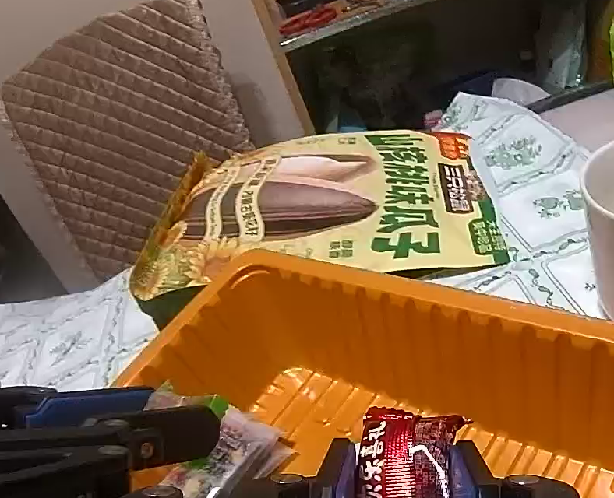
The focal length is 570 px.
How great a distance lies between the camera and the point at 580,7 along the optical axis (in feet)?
3.031

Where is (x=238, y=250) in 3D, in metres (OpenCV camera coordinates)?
(-0.046, 0.001, 0.394)

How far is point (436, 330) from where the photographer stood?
254 mm

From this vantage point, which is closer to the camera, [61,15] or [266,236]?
[266,236]

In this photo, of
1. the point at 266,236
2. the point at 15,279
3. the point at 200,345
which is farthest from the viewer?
the point at 15,279

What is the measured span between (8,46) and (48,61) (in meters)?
0.269

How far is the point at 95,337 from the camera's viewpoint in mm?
472

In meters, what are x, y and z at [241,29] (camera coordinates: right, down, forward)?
(-0.152, -0.474, 1.200)

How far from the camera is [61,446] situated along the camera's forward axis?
13.1cm

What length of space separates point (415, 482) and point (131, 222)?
3.490ft

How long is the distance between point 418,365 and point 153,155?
35.17 inches

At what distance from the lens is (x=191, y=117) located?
3.397 ft

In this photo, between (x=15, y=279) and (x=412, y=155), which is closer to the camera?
(x=412, y=155)

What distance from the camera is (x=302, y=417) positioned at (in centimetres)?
31.3

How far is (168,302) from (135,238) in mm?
784

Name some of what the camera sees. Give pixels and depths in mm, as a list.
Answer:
- red wrapped snack [404,478]: 126 mm
- large sunflower-seed bag [326,198]: 423 mm
- orange plastic tray [529,353]: 222 mm

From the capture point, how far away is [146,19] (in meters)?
0.959

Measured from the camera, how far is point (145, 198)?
109.9 centimetres
